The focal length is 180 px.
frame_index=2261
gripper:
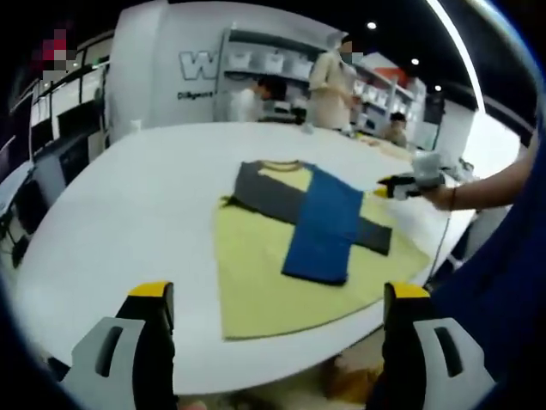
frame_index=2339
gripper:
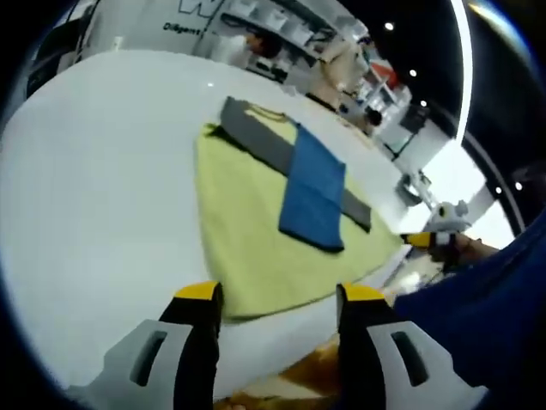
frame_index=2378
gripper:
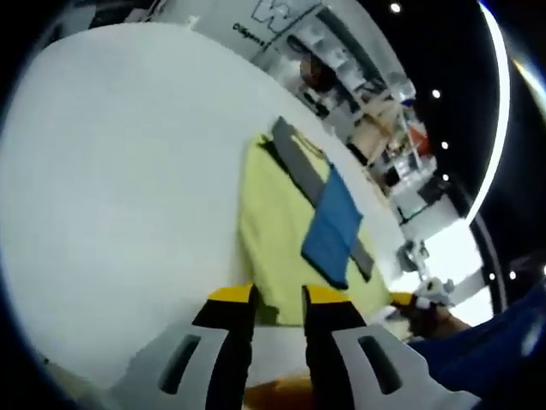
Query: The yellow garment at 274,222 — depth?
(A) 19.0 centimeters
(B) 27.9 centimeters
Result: (A)
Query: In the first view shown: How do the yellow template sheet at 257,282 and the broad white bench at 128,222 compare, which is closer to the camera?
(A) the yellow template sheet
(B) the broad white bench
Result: (A)
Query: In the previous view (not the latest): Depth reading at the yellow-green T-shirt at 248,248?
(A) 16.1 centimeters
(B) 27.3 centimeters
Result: (A)
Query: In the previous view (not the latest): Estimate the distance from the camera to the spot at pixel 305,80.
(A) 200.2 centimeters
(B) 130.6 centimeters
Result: (A)
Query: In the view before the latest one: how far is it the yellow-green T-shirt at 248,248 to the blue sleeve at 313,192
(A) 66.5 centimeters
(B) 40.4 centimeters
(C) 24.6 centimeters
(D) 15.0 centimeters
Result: (D)
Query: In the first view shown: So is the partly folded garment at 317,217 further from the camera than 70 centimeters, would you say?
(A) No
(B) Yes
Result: (A)
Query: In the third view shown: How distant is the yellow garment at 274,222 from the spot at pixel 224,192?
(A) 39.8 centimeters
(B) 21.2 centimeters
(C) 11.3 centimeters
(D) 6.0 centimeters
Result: (D)
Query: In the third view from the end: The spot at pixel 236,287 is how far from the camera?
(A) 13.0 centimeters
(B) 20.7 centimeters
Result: (B)
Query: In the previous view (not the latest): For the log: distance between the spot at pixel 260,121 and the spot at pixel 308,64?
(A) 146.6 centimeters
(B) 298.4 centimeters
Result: (B)
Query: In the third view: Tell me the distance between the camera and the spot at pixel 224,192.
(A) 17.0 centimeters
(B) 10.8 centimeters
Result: (A)
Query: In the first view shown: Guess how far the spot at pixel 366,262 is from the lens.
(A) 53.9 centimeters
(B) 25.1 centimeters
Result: (B)
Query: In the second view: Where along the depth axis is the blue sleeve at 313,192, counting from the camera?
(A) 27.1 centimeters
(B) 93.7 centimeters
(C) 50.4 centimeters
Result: (A)
